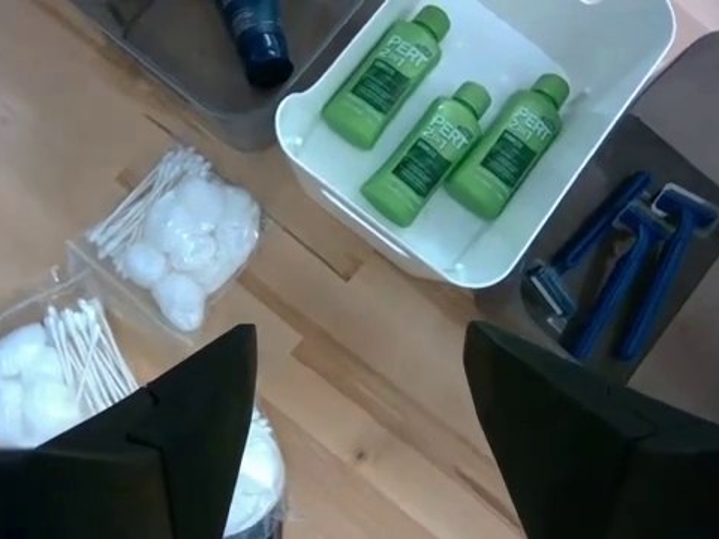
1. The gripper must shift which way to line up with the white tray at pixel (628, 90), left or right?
Right.
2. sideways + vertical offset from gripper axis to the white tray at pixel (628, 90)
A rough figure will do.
Right 15 cm and up 5 cm.
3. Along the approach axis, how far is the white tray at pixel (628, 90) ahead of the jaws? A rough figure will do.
Around 18 cm.
